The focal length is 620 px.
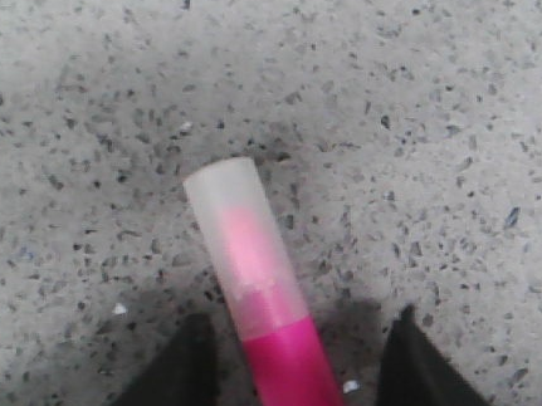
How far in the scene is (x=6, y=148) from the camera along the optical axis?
133 millimetres

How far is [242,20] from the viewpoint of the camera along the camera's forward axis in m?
0.144

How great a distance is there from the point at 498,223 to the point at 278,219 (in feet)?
0.170

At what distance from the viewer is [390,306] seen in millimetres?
137

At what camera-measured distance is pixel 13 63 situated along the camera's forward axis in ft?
0.449

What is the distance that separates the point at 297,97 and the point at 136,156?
0.127 feet

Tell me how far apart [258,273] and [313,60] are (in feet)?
0.175

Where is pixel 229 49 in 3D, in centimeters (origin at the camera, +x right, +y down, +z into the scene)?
(-1.0, -3.5, 14.3)

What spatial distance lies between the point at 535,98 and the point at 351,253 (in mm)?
61

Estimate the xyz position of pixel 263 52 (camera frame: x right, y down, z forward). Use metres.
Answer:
(-0.002, -0.035, 0.143)

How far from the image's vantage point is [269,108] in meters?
0.141

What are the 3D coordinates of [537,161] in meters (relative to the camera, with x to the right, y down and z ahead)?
(0.064, -0.010, 0.146)

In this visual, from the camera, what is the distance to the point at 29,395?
0.126 meters

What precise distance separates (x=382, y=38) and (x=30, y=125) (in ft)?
0.269

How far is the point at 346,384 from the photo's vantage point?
0.134m

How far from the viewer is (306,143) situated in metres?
0.141

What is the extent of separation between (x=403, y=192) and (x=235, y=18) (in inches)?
2.21

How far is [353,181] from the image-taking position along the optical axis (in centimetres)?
14.1
